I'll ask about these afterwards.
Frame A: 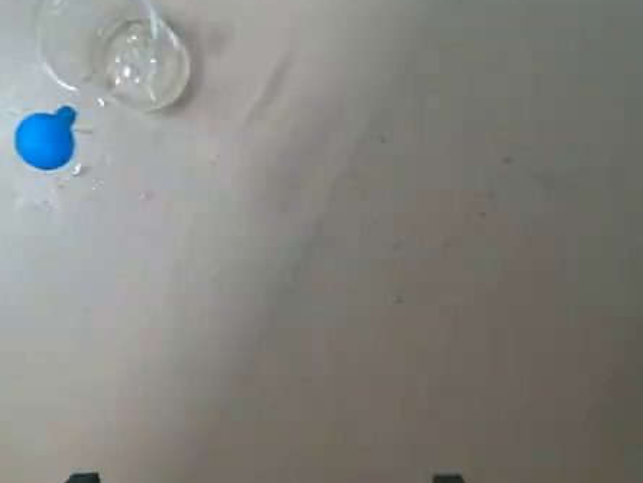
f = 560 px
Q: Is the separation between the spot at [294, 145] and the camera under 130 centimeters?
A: yes
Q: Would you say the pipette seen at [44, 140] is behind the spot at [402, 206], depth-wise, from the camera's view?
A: no
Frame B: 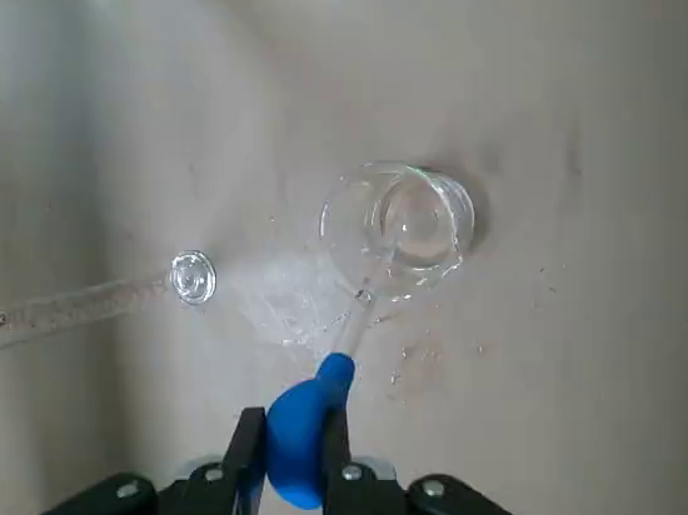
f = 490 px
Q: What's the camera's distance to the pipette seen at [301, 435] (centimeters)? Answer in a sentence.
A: The depth at the pipette seen at [301, 435] is 13.7 centimeters.
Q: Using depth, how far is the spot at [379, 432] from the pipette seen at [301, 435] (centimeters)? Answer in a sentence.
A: The spot at [379, 432] and the pipette seen at [301, 435] are 35.2 centimeters apart.
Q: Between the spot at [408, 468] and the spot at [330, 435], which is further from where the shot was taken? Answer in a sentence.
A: From the camera's viewpoint, the farther of the spot at [330, 435] and the spot at [408, 468] is the spot at [408, 468].
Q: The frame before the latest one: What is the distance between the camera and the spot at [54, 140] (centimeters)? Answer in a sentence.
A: As far as I can tell, the spot at [54, 140] is 34.0 centimeters from the camera.
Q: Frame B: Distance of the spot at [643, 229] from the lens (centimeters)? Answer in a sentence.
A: Seen from the camera, the spot at [643, 229] lies at a depth of 36.8 centimeters.
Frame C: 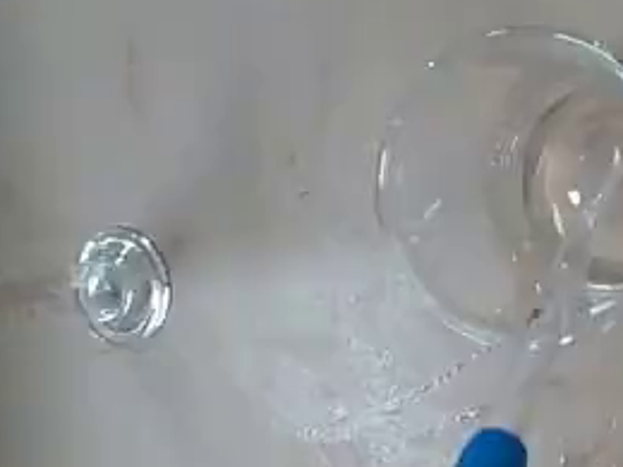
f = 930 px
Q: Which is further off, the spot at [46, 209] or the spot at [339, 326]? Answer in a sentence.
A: Between the spot at [339, 326] and the spot at [46, 209], the one that lies farther from the camera is the spot at [46, 209].
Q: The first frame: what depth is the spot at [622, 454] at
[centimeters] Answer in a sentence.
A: The picture puts the spot at [622, 454] at a depth of 57.5 centimeters.
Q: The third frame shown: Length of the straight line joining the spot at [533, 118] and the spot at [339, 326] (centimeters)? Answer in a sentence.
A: The distance from the spot at [533, 118] to the spot at [339, 326] is 13.1 centimeters.
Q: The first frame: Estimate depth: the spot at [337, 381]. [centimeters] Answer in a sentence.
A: Looking through the camera, the spot at [337, 381] is about 56.2 centimeters away.
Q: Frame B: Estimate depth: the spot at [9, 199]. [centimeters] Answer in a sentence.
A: The spot at [9, 199] has a depth from the camera of 61.8 centimeters.
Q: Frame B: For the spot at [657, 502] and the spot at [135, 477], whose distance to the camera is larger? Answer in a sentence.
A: Depth comparison of the spot at [657, 502] and the spot at [135, 477]: the farther is the spot at [657, 502].
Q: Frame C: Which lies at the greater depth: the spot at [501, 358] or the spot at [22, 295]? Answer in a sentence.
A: Checking the spot at [501, 358] against the spot at [22, 295], the farther from the camera turns out to be the spot at [22, 295].
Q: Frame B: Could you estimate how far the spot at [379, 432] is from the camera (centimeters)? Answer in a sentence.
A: From the lens, the spot at [379, 432] is about 46.6 centimeters away.
